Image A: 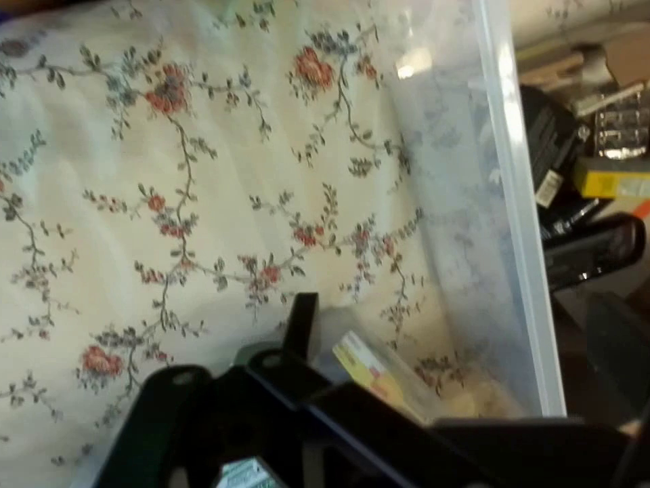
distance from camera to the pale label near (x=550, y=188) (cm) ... 48.2
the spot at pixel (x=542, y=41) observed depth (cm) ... 45.0
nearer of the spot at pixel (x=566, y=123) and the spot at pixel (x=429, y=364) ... spot at pixel (x=566, y=123)
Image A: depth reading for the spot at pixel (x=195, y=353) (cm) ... 50.3
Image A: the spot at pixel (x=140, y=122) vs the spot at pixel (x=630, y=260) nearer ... spot at pixel (x=140, y=122)
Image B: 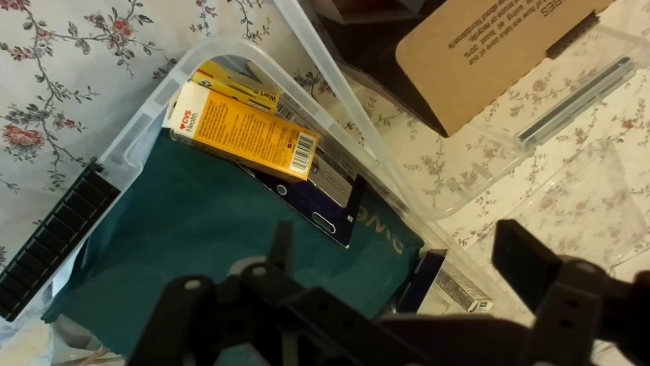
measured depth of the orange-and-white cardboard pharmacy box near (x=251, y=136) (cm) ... 34.3
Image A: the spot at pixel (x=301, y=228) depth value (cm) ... 47.9
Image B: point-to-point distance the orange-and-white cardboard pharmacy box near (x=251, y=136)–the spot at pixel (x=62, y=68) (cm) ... 26.1
